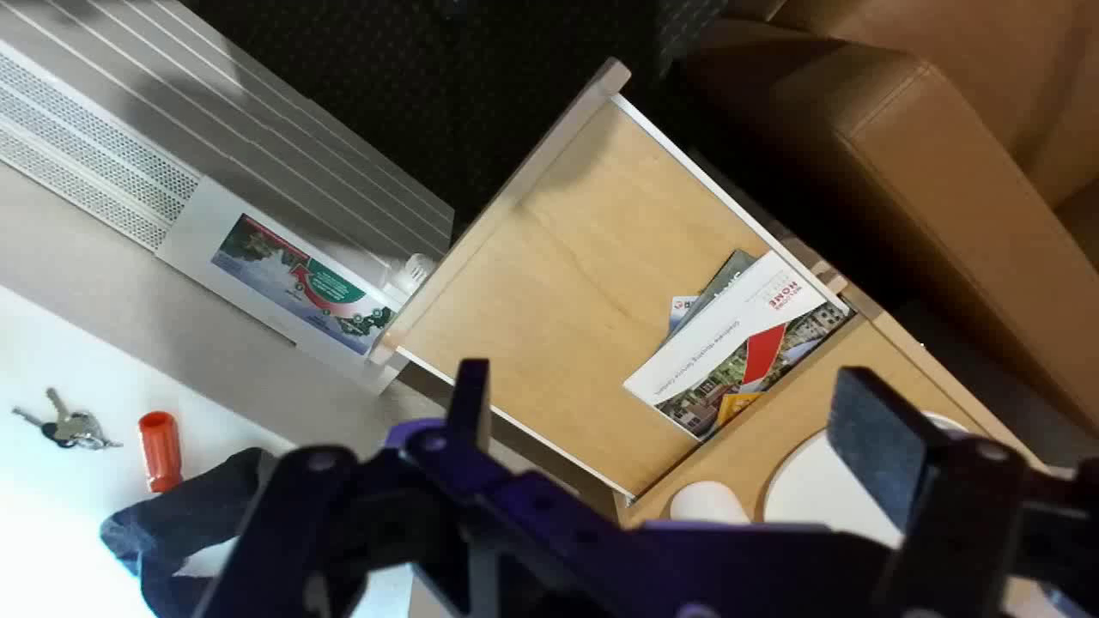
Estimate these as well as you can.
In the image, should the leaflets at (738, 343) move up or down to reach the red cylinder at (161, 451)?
down
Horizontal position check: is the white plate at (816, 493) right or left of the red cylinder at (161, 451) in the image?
right
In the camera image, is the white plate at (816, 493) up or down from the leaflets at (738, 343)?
down
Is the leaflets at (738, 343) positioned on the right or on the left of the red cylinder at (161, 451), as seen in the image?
right
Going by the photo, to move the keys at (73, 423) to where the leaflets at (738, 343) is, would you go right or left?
right
